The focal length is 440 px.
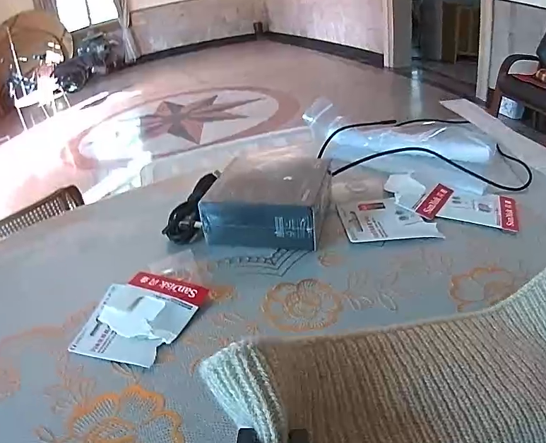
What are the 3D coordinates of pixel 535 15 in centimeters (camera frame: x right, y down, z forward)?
(212.0, -188.1, 287.6)

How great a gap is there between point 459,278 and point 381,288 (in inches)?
2.58

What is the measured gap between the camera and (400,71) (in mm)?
4705

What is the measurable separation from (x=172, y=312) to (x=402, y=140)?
350 millimetres

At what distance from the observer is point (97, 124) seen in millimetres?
4016

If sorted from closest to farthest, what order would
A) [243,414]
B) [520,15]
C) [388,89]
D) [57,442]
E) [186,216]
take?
1. [243,414]
2. [57,442]
3. [186,216]
4. [520,15]
5. [388,89]

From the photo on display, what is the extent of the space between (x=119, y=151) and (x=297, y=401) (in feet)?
11.105

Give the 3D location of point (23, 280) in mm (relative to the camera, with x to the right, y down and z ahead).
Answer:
(-249, 47, 382)

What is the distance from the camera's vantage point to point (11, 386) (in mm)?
265

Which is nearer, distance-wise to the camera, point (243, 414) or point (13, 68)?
point (243, 414)

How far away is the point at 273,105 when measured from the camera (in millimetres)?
3694

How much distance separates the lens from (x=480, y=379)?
0.132 meters

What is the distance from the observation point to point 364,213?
1.331 feet

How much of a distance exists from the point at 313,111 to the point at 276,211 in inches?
9.86

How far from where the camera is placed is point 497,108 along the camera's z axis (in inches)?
119.86

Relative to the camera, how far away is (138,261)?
1.241 ft

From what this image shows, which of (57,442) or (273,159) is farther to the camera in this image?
(273,159)

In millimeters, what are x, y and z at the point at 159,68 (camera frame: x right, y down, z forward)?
(-1610, -2321, 6005)

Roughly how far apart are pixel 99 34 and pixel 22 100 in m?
2.286

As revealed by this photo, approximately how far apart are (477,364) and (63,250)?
40.2 centimetres

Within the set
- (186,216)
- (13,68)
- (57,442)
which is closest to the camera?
(57,442)

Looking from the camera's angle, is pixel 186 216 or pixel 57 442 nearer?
pixel 57 442

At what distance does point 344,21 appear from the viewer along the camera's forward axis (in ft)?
17.729
